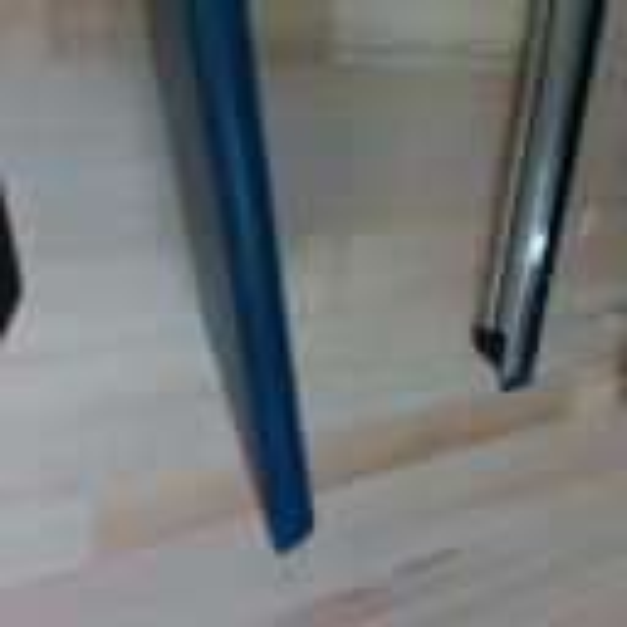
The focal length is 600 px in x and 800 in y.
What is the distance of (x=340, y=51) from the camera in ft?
1.232

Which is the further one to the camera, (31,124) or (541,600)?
(541,600)

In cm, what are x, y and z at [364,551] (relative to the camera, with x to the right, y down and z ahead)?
(4.2, 14.8, 50.2)

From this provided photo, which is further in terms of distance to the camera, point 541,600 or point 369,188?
point 541,600

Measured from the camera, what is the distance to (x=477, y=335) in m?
0.474

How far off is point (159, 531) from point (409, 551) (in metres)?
0.221

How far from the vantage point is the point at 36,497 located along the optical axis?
37.3 cm

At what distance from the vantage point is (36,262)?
342mm

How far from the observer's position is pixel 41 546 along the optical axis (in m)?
0.382

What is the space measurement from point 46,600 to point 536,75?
0.419 metres

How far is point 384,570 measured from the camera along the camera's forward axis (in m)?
0.519

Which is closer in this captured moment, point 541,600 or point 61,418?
point 61,418

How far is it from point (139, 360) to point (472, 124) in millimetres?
256

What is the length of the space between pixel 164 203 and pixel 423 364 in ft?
0.727

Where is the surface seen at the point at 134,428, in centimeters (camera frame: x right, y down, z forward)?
(-11.5, 5.6, 38.9)

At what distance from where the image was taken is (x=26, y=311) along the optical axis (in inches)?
13.63

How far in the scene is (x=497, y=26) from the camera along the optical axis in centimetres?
41.3

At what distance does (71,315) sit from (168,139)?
0.321ft

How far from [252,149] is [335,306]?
227 mm

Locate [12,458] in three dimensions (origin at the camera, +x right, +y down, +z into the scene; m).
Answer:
(-0.179, 0.065, 0.362)

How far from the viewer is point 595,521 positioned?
61.9cm
